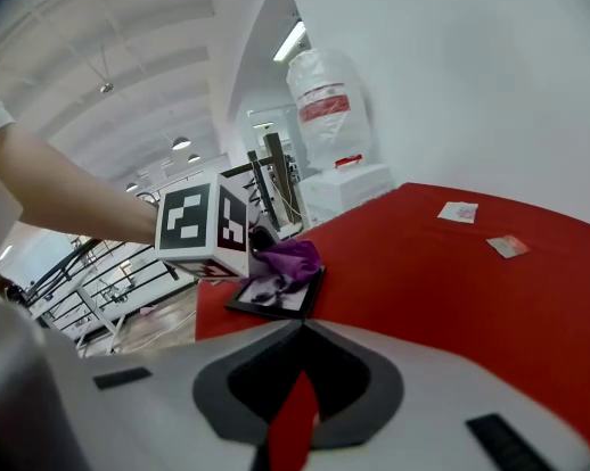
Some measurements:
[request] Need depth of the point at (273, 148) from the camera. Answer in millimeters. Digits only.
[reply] 1857
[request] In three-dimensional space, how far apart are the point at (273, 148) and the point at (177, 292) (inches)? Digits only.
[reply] 83.7
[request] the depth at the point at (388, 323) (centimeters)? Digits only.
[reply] 18.5
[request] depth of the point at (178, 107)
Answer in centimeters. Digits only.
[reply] 346.1
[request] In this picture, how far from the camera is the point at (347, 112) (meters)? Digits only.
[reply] 0.494
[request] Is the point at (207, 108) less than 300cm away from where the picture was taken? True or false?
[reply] false
